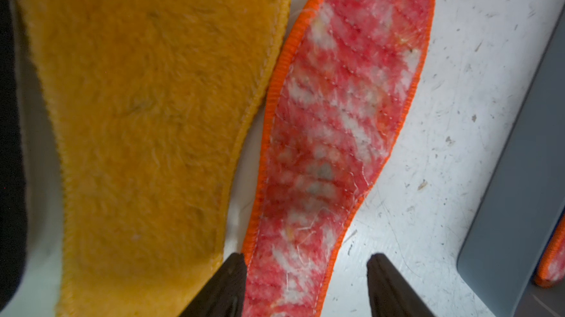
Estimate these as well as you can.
To help a person at the camera spot the loose red insole at x=341, y=117, should I tell them it's left or right of the yellow insole at x=150, y=100?
(1) right
(2) left
=> 1
If you removed whichever of the loose red insole at x=341, y=117 or the yellow insole at x=150, y=100 is further left in the image, which would remain?
(1) the loose red insole
(2) the yellow insole
=> 1
